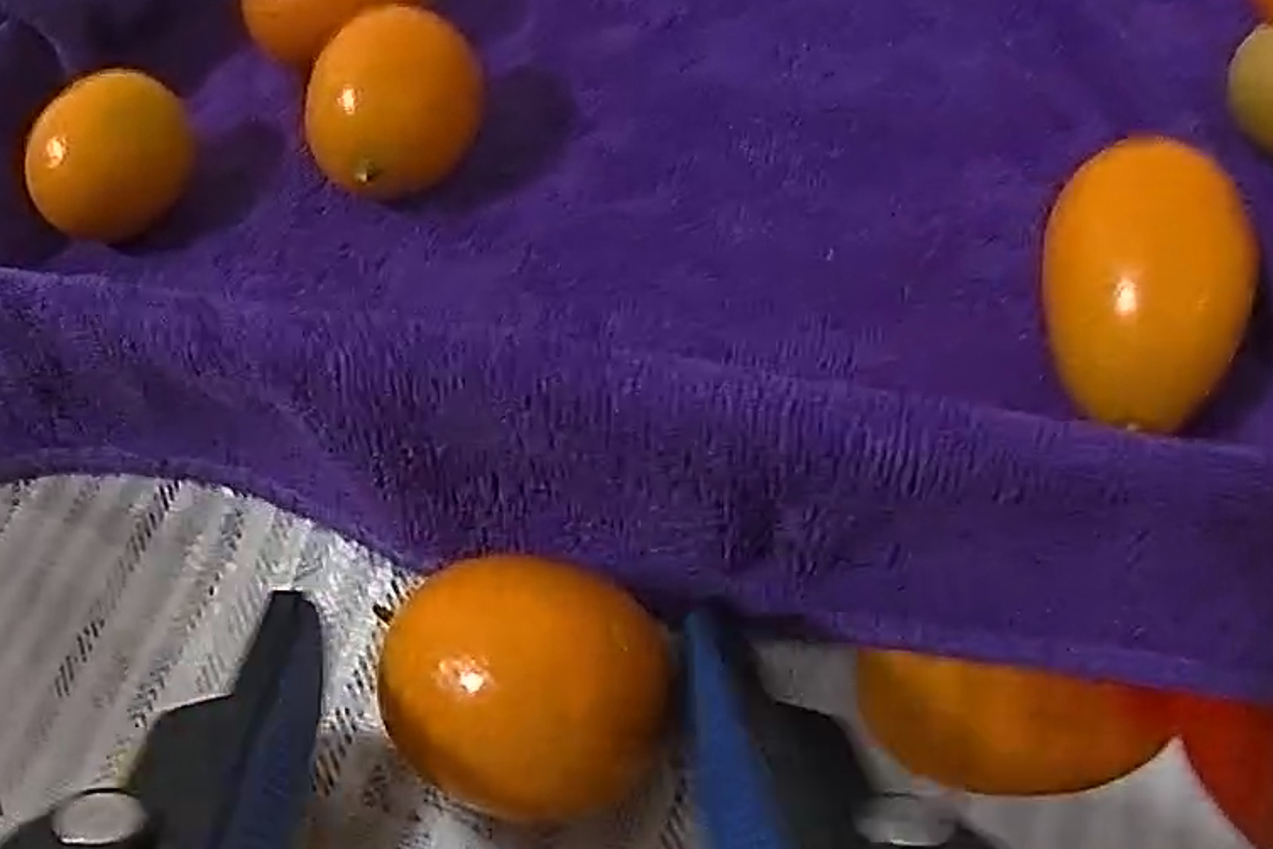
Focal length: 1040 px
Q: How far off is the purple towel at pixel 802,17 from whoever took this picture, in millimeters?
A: Roughly 199mm.
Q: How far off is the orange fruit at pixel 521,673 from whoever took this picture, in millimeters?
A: Roughly 105mm.
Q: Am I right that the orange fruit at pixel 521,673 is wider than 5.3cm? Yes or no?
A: No.
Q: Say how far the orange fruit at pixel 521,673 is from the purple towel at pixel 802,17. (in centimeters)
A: Roughly 15.1cm.
